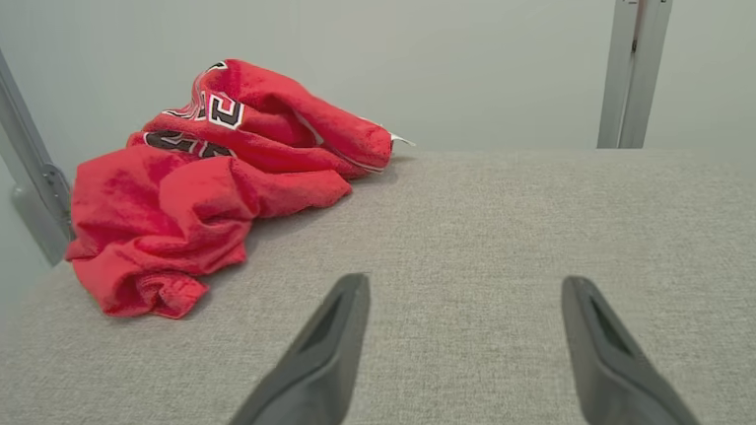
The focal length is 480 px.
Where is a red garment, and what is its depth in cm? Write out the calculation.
Pixel: (245, 156)
Edges: (79, 278), (321, 100)
Apparent span = √((321 - 79)² + (278 - 100)²) = 300 px
True span ≈ 20.3 cm
Depth = focal length × true span / apparent span = 480 × 20.3 / 300 = 32.5 cm
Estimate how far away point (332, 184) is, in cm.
37.0
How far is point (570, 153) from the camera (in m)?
0.466
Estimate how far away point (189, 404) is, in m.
0.228
